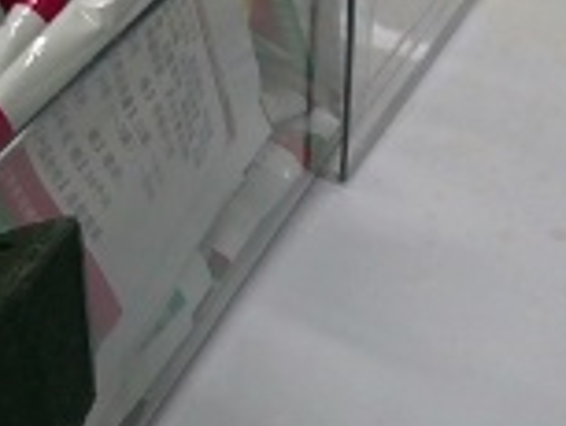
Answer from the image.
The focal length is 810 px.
Camera-wise, the spot at pixel <120, 231> or the spot at pixel <545, 112>, which is closer? Format: JSON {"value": "spot at pixel <120, 231>"}
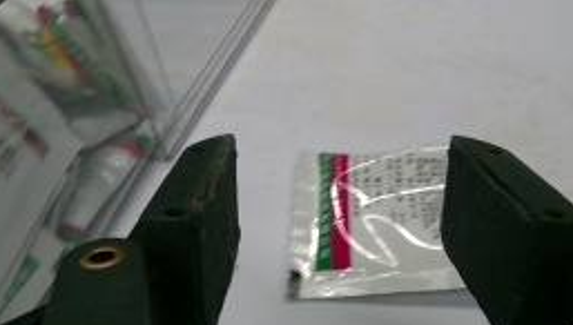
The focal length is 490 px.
Camera-wise, the spot at pixel <237, 87> or the spot at pixel <68, 232>, which is closer? Format: JSON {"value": "spot at pixel <68, 232>"}
